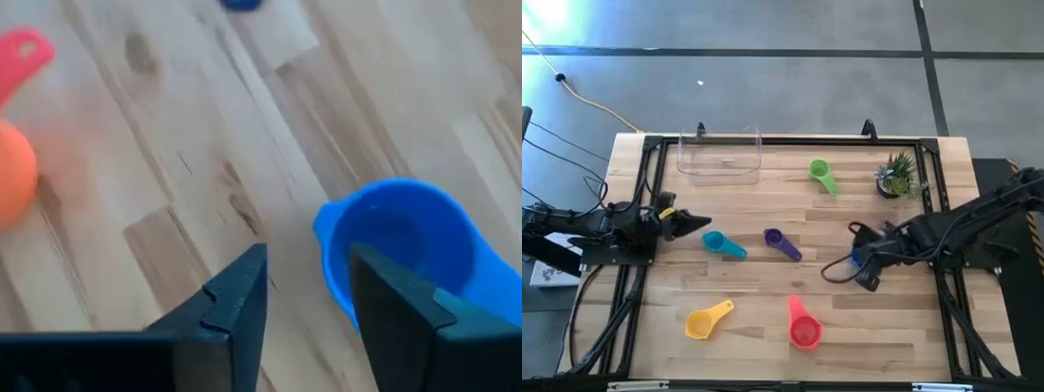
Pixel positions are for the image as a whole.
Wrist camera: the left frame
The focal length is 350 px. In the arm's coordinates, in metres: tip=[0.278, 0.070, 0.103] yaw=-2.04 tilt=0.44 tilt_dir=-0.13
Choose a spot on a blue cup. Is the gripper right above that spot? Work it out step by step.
Blue cup: pixel (403, 249)
Spot straight below the gripper: (320, 241)
Error right in the picture: about 0.048 m
Error up in the picture: about -0.007 m
Picture right, in the arm's axes = (cos(yaw), sin(yaw)) = (cos(-2.04), sin(-2.04)) = (-0.452, -0.892)
Picture up, in the arm's axes = (-sin(yaw), cos(yaw)) = (0.892, -0.452)
Move = error right * picture right + error up * picture up = 0.048 * (-0.452, -0.892) + (-0.007) * (0.892, -0.452) = (-0.028, -0.040) m
New position = tip + move = (0.278, 0.070) + (-0.028, -0.040) = (0.250, 0.030) m
Distance to move = sqrt((-0.028)^2 + (-0.040)^2) = 0.049 m
Lined up (within 0.02 m)? 0.049 >= 0.02, so no
